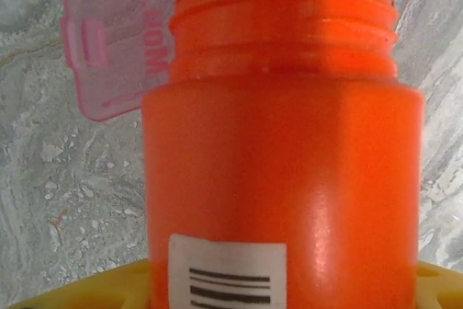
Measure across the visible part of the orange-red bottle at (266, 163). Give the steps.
Actual size ≈ 5.0 cm
Opposite edges: (145, 163), (419, 163)
Size in the image = 419 - 145 = 274 px
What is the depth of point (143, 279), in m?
0.07
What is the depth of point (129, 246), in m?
0.15
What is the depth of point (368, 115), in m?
0.06
